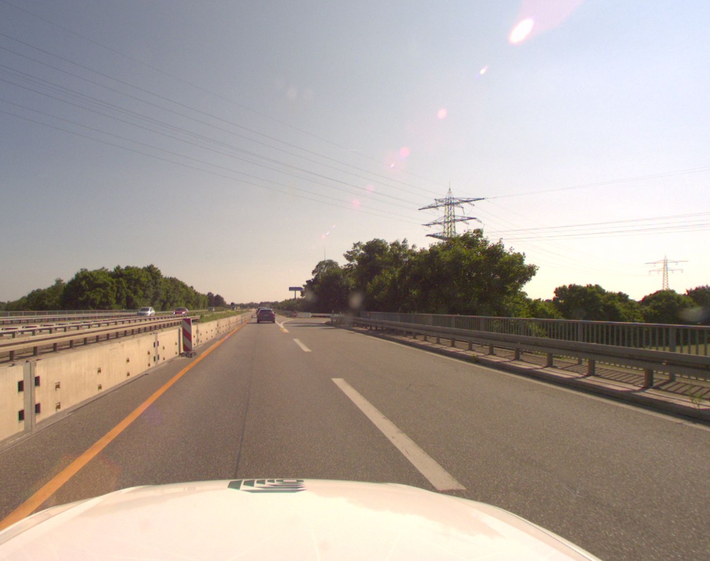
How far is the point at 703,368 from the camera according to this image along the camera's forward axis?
24.8 feet

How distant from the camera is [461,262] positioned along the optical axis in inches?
1071

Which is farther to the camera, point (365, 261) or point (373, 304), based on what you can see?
point (365, 261)

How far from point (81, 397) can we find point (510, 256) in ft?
88.5

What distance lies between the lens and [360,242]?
5300 cm

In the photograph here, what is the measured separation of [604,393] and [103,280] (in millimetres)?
77307

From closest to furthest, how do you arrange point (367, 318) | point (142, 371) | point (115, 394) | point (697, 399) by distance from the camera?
point (697, 399) < point (115, 394) < point (142, 371) < point (367, 318)

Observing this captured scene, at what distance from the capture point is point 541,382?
964 centimetres

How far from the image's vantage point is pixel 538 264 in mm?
29046

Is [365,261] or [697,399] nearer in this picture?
[697,399]

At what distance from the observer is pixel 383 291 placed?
131 ft

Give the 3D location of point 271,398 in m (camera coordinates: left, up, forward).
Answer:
(1.39, -1.91, 7.48)

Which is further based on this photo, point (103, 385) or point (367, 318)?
point (367, 318)

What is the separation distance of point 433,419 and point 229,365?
21.8 feet

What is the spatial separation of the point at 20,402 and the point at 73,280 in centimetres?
7677

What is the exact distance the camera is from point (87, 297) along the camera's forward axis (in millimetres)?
66091

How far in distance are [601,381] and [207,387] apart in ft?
23.5

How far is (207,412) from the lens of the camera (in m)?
6.31

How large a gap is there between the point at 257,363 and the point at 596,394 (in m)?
7.27

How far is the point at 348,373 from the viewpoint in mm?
10540

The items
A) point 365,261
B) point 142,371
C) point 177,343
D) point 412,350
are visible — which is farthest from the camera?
point 365,261

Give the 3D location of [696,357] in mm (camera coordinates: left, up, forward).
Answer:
(-4666, -1094, 7653)

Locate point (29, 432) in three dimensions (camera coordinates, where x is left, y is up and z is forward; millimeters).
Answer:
(3934, -1817, 4905)
